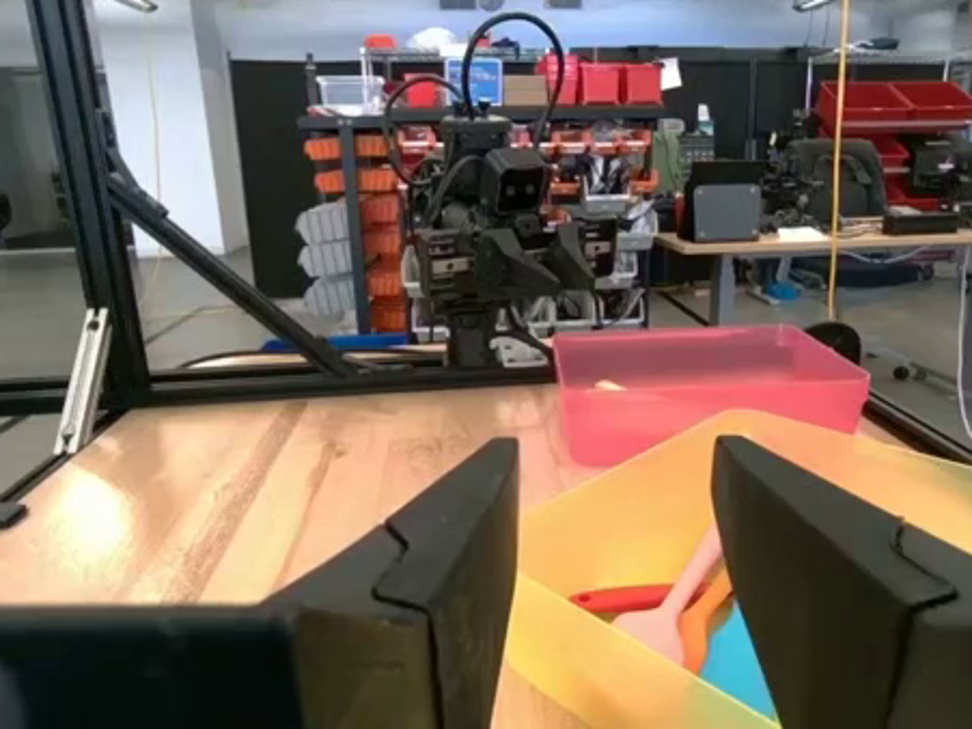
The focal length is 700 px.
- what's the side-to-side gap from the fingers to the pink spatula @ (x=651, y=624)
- 4.4cm right, roughly.
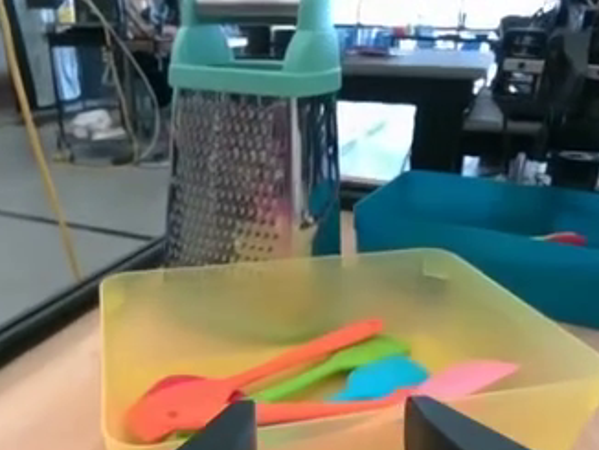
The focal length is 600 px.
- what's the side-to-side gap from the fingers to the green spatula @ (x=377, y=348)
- 6.6cm right, roughly.
